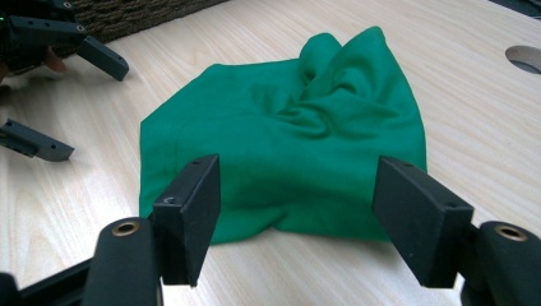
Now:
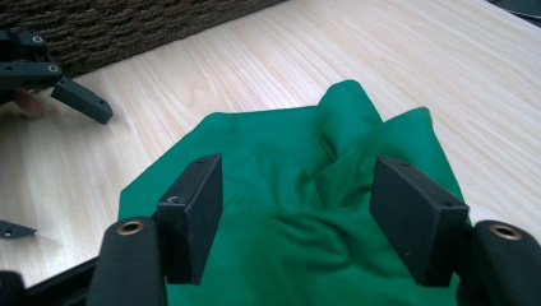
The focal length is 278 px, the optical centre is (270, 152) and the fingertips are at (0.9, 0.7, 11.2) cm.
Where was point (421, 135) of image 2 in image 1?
[376, 43]
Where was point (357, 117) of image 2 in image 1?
[330, 50]
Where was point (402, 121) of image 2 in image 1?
[361, 37]
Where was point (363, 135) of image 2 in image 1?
[334, 56]
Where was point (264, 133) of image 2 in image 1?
[256, 79]
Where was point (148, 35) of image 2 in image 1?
[153, 11]
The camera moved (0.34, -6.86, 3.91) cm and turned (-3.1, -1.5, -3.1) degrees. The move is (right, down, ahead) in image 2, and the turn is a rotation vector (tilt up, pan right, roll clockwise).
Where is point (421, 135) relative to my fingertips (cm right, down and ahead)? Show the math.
In image 1: (376, 43)
Lens distortion: small
Without the rotation = (376, 43) rotated by (3.1, 1.5, 3.1) degrees = (393, 30)
Shift in y = 30 - 135 = -105 px
Pixels from centre = 30 - 152 = -122 px
Depth = (focal length × move down - pixels from centre × move ahead) / shift = (278 × (-6.86) - (-122) × 3.91) / (-105) = (-1907.08 - (-477.02)) / (-105) = -1430.06 / (-105) = 13.6 cm
Right of the camera = (x - centre x) × depth / focal length = (421 - 270) × 13.6 / 278 = 7.4 cm
Down from the camera = (y - centre y) × depth / focal length = (135 - 152) × 13.6 / 278 = -0.8 cm
From the fingertips = (right, down, depth) - fingertips = (7.4, -0.8, 13.6) - (0.9, 0.7, 11.2) = (6.5, -1.5, 2.4) cm
Between the fingers? no
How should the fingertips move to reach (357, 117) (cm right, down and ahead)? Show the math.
In image 1: (330, 50)
Lens distortion: small
Without the rotation = (330, 50) rotated by (3.1, 1.5, 3.1) degrees = (345, 36)
Shift in y = 36 - 117 = -81 px
Pixels from centre = 36 - 152 = -116 px
Depth = (focal length × move down - pixels from centre × move ahead) / shift = (278 × (-6.86) - (-116) × 3.91) / (-81) = (-1907.08 - (-453.56)) / (-81) = -1453.52 / (-81) = 17.9 cm
Right of the camera = (x - centre x) × depth / focal length = (357 - 270) × 17.9 / 278 = 5.6 cm
Down from the camera = (y - centre y) × depth / focal length = (117 - 152) × 17.9 / 278 = -2.3 cm
From the fingertips = (right, down, depth) - fingertips = (5.6, -2.3, 17.9) - (0.9, 0.7, 11.2) = (4.7, -3.0, 6.7) cm
Between the fingers? no
